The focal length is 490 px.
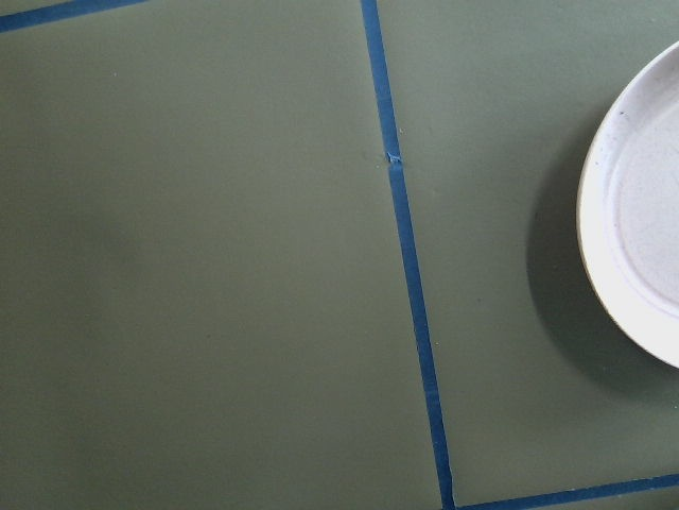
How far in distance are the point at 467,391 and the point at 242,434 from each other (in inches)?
6.43

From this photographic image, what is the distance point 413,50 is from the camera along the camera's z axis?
12.64 inches

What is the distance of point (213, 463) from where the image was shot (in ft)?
1.176

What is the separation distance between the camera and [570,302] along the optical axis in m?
0.339

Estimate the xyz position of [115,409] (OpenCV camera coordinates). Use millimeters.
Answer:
(-162, 109, 356)

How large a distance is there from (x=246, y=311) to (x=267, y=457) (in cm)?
10.8

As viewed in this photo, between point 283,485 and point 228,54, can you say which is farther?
point 283,485

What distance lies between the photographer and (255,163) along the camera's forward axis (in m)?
0.333

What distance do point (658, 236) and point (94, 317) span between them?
39.0cm

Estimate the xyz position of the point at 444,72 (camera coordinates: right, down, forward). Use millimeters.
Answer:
(68, -121, 323)

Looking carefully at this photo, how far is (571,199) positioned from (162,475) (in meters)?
0.348

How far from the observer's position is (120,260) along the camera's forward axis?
34.3cm

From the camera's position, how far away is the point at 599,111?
0.324 m

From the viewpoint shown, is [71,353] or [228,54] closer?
[228,54]

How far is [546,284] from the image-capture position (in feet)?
1.108

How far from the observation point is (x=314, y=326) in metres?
0.345

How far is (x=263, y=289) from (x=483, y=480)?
209 millimetres

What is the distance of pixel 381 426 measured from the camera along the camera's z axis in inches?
13.86

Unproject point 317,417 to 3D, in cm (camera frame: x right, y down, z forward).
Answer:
(-1.6, 11.3, 35.2)

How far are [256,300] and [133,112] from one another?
0.495 ft
